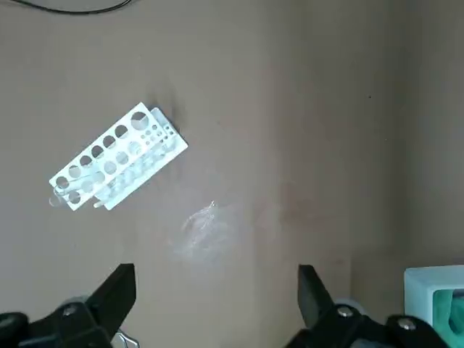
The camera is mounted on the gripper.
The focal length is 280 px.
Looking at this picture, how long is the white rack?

around 240 mm

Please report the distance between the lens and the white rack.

484 mm from the camera.

